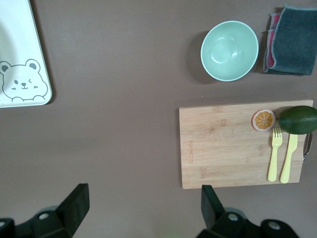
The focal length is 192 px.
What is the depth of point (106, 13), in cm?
43.1
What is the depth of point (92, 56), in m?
0.459
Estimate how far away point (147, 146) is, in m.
0.525
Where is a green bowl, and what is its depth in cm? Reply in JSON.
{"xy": [229, 50], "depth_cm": 43.7}
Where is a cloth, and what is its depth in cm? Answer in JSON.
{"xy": [292, 39], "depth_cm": 42.3}
